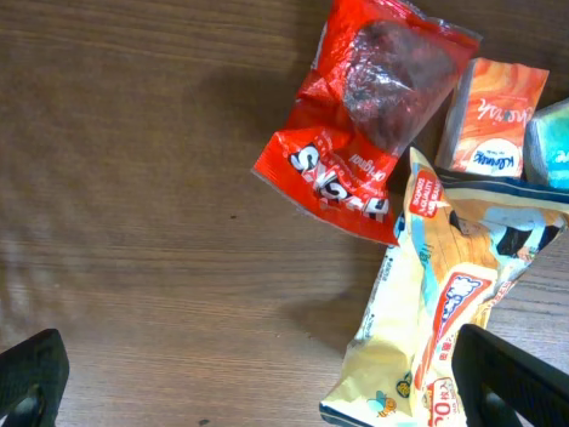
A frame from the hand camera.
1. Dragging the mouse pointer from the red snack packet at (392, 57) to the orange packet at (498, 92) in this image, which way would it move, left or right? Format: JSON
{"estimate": "right"}
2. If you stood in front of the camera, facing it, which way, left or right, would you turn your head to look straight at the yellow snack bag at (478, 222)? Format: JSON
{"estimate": "left"}
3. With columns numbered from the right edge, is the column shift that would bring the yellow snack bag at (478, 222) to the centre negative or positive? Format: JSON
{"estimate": "positive"}
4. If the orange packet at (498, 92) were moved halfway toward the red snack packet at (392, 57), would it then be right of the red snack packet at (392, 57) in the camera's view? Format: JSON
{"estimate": "yes"}
